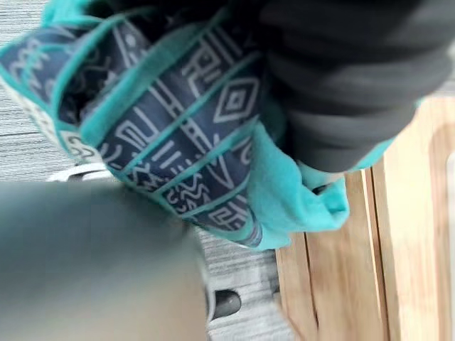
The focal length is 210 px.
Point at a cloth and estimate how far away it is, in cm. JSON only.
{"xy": [174, 106], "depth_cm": 6.0}
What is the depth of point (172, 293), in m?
0.072
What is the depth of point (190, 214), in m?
0.075
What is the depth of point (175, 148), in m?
0.063
